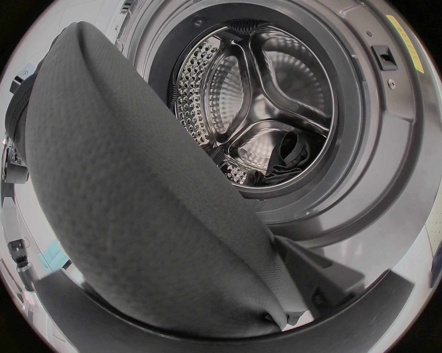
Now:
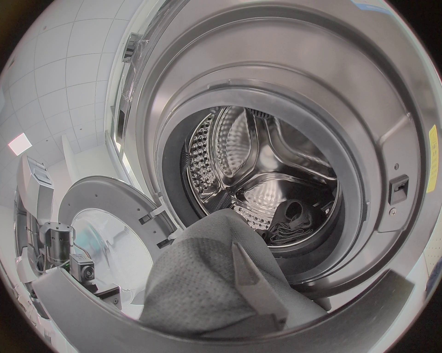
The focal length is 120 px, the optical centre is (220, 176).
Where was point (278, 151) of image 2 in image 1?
[272, 98]
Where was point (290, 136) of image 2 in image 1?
[284, 84]
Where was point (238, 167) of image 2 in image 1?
[231, 121]
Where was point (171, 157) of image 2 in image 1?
[157, 84]
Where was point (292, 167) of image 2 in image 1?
[287, 115]
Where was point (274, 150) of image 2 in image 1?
[268, 97]
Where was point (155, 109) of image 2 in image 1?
[146, 39]
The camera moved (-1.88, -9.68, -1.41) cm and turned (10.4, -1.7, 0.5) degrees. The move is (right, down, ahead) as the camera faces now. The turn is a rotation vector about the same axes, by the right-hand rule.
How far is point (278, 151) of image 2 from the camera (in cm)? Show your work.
In image 1: (272, 98)
Lens distortion: too large to triangulate
Depth by eye ≈ 33.7 cm
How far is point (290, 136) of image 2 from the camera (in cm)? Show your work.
In image 1: (284, 84)
Lens distortion: too large to triangulate
Depth by eye ≈ 31.4 cm
